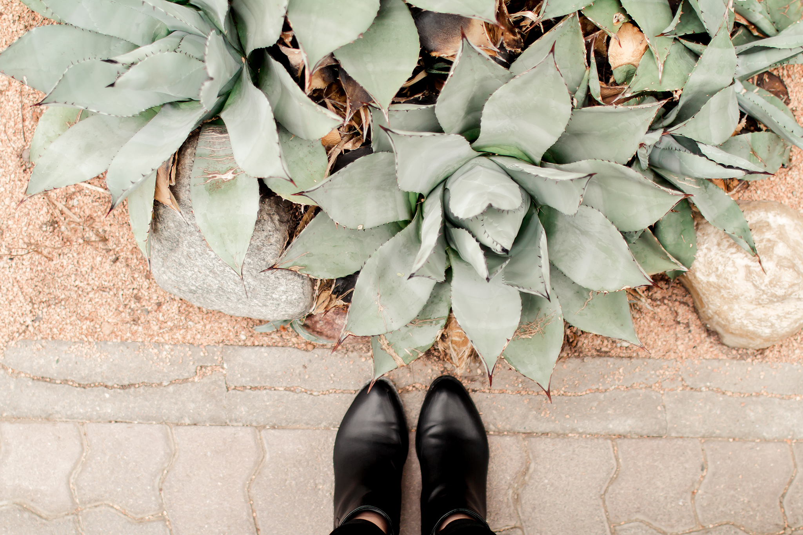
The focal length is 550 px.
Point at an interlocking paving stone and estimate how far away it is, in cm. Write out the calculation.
Location: (295, 368)
Edge pixels: (226, 363), (370, 371)
Apparent size = sqrt((370 - 226)^2 + (371 - 363)^2) = 144 px
True size ≈ 21.6 cm
Distance from the camera = focal length * true size / apparent size = 550 * 21.6 / 144 = 82.5 cm
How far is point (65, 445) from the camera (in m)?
0.840
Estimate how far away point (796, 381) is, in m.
0.816
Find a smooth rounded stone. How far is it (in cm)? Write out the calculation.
Location: (212, 272)
Edge pixels: (154, 210), (308, 311)
Apparent size = sqrt((308 - 154)^2 + (311 - 210)^2) = 184 px
True size ≈ 22.7 cm
Distance from the camera = focal length * true size / apparent size = 550 * 22.7 / 184 = 67.9 cm
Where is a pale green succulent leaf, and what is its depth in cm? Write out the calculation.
Location: (223, 196)
Edge pixels: (209, 124), (238, 275)
Apparent size = sqrt((238 - 209)^2 + (275 - 124)^2) = 154 px
True size ≈ 15.4 cm
Distance from the camera = focal length * true size / apparent size = 550 * 15.4 / 154 = 55.0 cm
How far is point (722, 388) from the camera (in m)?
0.817
